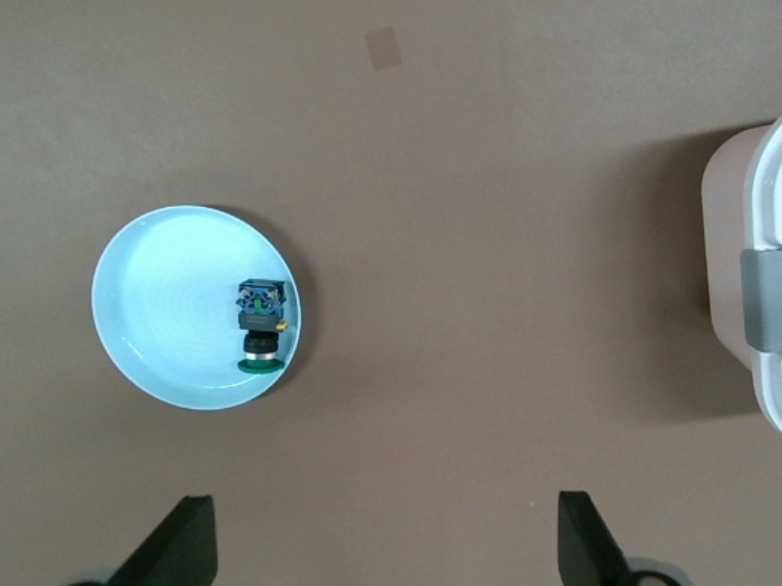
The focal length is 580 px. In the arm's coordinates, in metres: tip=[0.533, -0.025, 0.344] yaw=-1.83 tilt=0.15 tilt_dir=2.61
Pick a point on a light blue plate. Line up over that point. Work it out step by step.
Light blue plate: at (168, 278)
Spot straight below the gripper: (431, 262)
Error right in the picture ≈ -0.236 m
Error up in the picture ≈ -0.011 m
Picture right, in the arm's axes = (cos(yaw), sin(yaw)) = (cos(-1.83), sin(-1.83)) = (-0.256, -0.967)
Picture up, in the arm's axes = (-sin(yaw), cos(yaw)) = (0.967, -0.256)
Move = error right · picture right + error up · picture up = -0.236 · (-0.256, -0.967) + (-0.011) · (0.967, -0.256) = (0.050, 0.231) m
Target = tip + move = (0.533, -0.025) + (0.050, 0.231) = (0.583, 0.206) m
Length of the move = √(0.050² + 0.231²) = 0.236 m
Already lined up (within 0.02 m)? 0.236 ≥ 0.02, so no
